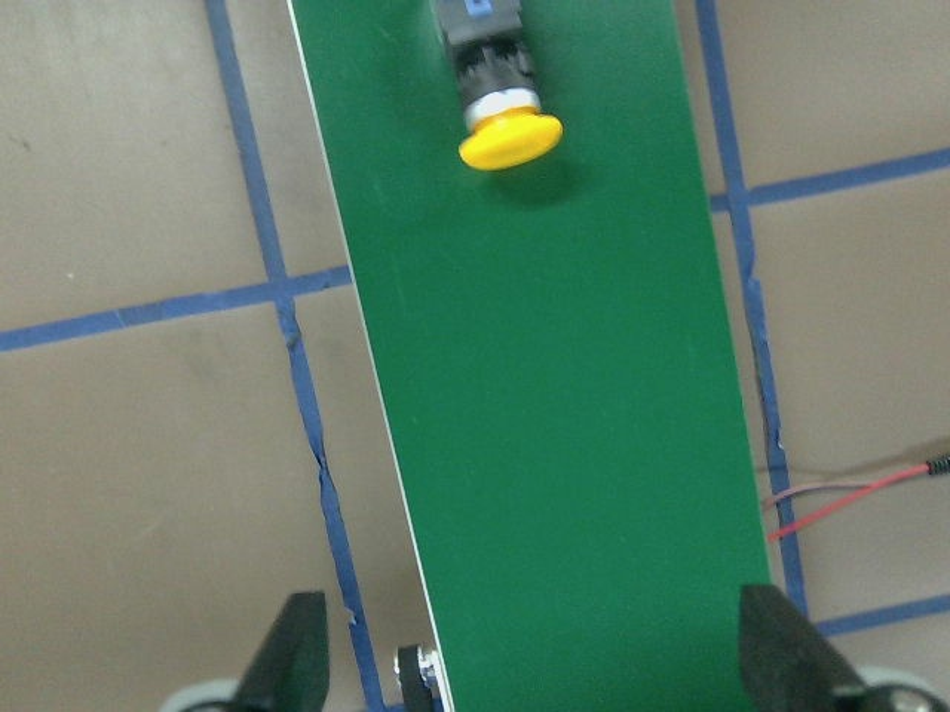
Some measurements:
the yellow button along-axis distance ahead of gripper: 3.8 in
jaw alignment to the yellow button: left: 0.0 in, up: 5.0 in
